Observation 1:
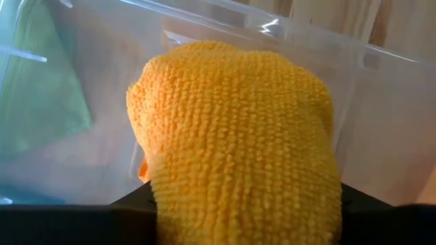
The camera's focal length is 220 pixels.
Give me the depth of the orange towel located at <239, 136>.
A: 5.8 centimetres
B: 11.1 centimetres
A: 5.8 centimetres

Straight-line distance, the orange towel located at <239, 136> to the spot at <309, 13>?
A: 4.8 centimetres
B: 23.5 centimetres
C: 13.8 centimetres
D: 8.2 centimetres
B: 23.5 centimetres

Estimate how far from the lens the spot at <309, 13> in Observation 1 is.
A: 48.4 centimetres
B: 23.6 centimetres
B: 23.6 centimetres

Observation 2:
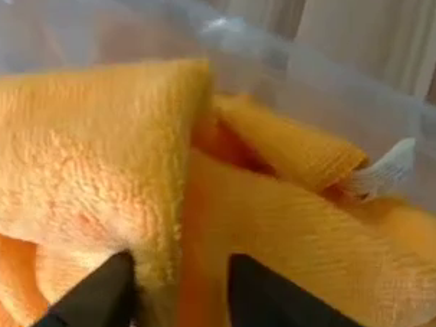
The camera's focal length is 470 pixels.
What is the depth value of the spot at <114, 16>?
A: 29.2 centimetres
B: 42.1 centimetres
A: 29.2 centimetres

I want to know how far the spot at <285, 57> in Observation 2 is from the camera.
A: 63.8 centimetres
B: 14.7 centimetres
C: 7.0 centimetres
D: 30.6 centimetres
D: 30.6 centimetres

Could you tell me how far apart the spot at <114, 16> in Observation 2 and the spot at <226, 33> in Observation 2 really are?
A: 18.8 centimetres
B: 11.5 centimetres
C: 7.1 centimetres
C: 7.1 centimetres

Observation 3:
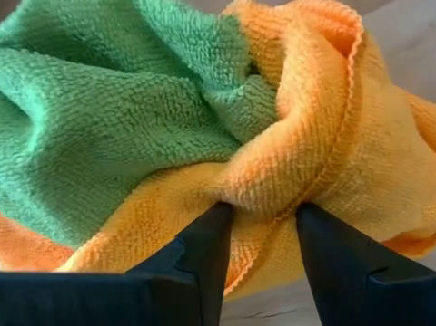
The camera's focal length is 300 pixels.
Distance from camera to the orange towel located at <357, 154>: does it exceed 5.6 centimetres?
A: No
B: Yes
B: Yes

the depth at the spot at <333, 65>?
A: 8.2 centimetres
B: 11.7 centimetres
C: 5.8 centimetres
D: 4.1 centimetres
A: 8.2 centimetres

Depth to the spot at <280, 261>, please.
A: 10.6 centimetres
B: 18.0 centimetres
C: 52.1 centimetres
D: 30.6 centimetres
A: 10.6 centimetres

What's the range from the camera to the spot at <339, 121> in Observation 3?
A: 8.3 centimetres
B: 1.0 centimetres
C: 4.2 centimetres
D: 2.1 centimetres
A: 8.3 centimetres

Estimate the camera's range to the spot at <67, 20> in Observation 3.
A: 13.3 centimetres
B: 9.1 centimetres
B: 9.1 centimetres

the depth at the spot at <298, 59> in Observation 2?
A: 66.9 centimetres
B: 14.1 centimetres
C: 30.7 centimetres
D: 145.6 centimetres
C: 30.7 centimetres

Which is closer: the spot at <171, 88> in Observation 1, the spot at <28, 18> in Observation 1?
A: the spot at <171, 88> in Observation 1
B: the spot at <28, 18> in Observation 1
A: the spot at <171, 88> in Observation 1

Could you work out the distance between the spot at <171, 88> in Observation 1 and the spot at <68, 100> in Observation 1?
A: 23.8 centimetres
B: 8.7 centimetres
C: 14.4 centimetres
A: 23.8 centimetres

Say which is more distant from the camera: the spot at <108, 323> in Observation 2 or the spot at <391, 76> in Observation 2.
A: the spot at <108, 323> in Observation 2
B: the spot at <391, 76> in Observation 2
B: the spot at <391, 76> in Observation 2

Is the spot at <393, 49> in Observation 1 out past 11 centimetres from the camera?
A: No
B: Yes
B: Yes

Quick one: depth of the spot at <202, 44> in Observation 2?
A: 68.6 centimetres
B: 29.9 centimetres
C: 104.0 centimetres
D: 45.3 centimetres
B: 29.9 centimetres

